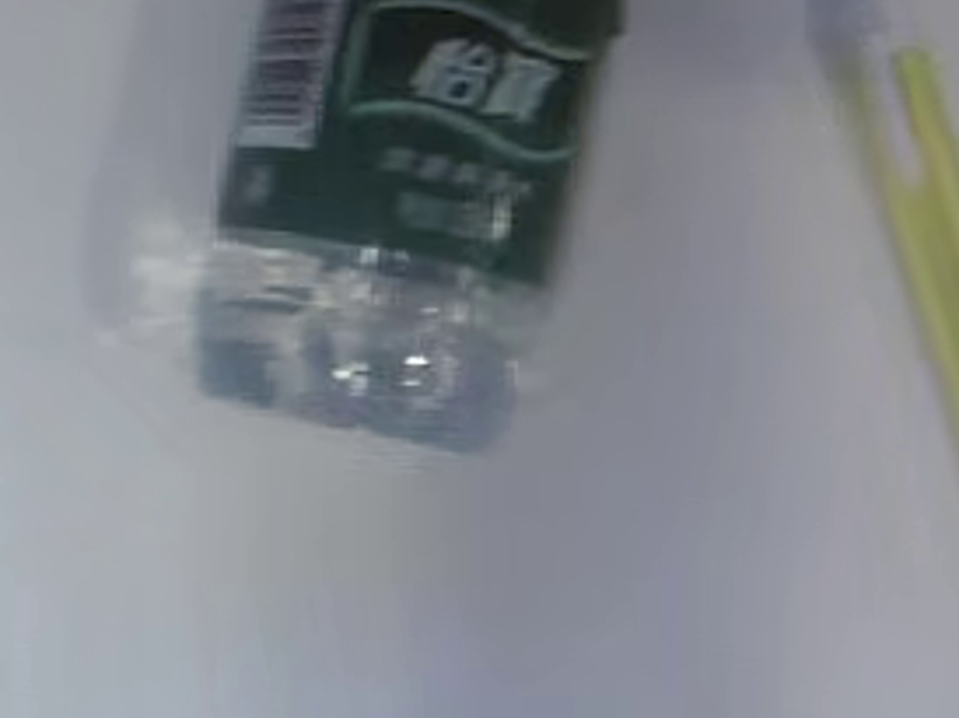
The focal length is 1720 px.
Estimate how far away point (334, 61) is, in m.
0.276
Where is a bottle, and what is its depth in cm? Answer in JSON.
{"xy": [435, 29], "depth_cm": 27.2}
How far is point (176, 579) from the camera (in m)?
0.336
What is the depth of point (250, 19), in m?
0.326
